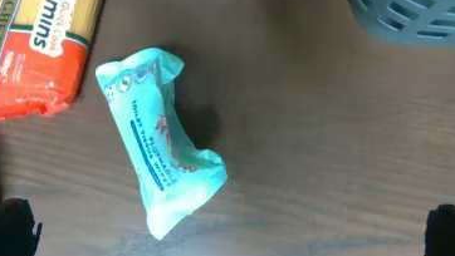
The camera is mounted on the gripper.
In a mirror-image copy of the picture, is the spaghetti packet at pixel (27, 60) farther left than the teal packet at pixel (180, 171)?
No
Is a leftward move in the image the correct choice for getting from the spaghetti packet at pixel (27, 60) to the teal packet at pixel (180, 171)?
No
